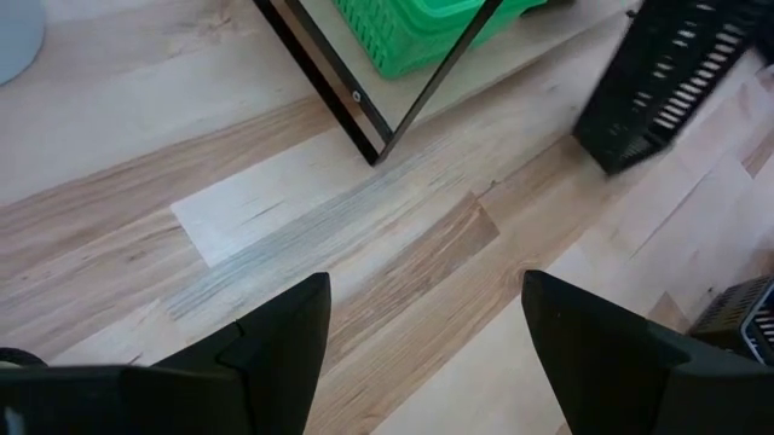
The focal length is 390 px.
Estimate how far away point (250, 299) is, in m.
0.228
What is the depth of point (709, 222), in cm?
40.1
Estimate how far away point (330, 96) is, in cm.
28.6
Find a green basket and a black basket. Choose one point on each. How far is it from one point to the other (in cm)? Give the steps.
Green basket: pixel (406, 30), depth ≈ 19.8 cm
Black basket: pixel (689, 38), depth ≈ 25.7 cm
Gap in the image plane ≈ 19.2 cm
Depth gap = 25.7 - 19.8 = 5.9 cm
Total distance = √(gap in the image plane² + depth gap²) = √(19.2² + 5.9²) = 20.1 cm
